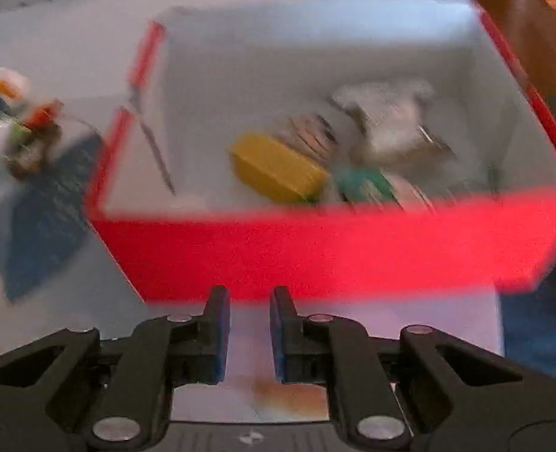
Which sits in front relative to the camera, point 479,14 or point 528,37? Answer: Point 479,14, by the look of it.
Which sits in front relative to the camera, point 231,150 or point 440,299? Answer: Point 440,299, by the look of it.
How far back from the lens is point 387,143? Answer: 33.8cm, roughly.
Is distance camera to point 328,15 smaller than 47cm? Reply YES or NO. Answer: YES
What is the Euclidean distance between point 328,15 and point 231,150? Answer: About 13.9cm, straight-line.
